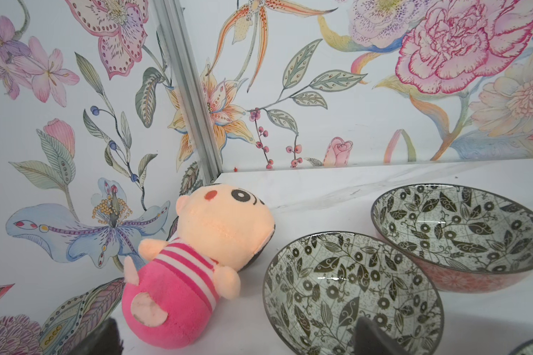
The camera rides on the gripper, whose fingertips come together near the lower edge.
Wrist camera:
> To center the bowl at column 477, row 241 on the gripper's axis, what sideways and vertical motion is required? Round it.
Right: 9 inches; down: 2 inches.
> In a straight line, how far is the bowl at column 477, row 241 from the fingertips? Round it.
10 inches.
